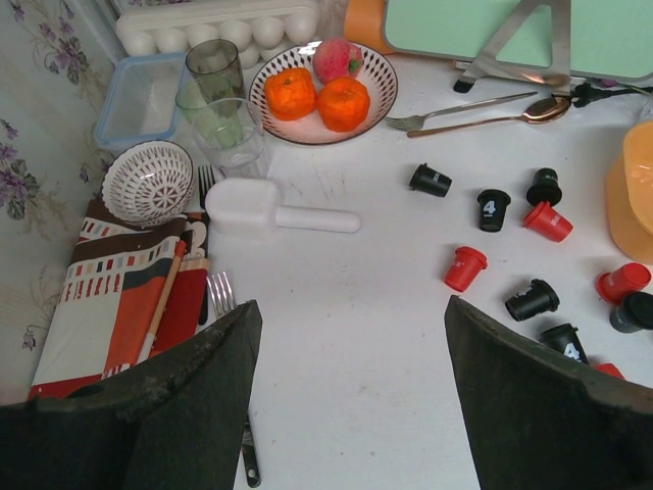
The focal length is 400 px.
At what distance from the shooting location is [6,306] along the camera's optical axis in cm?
40.6

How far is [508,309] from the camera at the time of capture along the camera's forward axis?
40.7 cm

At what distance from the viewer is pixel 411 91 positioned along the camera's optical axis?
57.8cm

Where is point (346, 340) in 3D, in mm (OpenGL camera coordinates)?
(20, -98, -419)

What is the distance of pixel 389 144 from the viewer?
0.536 metres

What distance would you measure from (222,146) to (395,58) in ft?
0.998

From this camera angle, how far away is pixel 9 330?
0.406 metres

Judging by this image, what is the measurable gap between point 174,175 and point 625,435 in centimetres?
52.4

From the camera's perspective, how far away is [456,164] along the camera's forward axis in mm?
510

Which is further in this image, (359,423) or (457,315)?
(359,423)

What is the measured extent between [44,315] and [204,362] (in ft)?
1.525

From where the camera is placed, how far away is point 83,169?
1.775ft

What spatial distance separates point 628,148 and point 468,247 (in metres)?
0.202

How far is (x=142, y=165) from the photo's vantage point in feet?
1.654

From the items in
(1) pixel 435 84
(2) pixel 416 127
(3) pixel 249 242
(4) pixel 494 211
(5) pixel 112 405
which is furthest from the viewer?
(1) pixel 435 84

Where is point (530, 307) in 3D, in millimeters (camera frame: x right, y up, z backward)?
(199, -60, -390)

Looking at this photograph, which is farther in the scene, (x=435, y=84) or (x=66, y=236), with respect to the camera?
(x=435, y=84)
